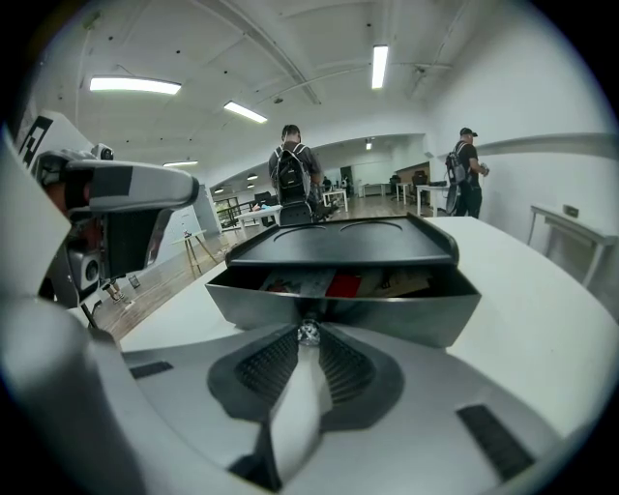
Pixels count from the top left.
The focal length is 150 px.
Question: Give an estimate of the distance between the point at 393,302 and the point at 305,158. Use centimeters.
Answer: ~134.8 cm

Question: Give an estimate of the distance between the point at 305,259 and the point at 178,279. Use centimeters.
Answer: ~322.4 cm

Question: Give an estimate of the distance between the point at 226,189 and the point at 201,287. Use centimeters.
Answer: ~606.3 cm

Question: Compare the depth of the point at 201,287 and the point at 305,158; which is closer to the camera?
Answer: That's the point at 201,287.

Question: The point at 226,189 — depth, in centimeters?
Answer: 492.0 cm.

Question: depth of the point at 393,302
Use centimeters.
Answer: About 9.4 cm from the camera.

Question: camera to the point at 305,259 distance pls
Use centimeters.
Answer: 13.8 cm.

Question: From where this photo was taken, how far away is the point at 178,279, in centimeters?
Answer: 214.6 cm, roughly.

